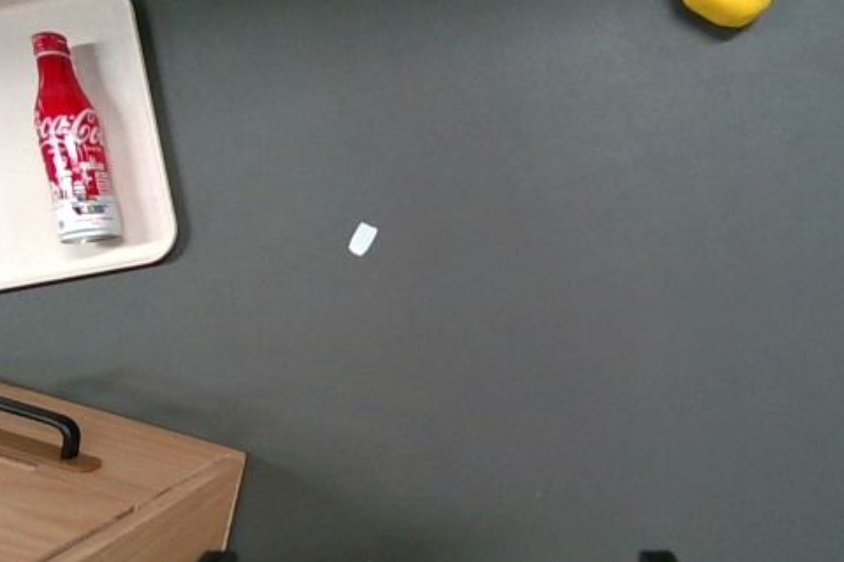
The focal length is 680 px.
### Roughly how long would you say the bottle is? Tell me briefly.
Best guess, 18.9 cm.

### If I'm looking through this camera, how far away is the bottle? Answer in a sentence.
That's 60.8 cm.

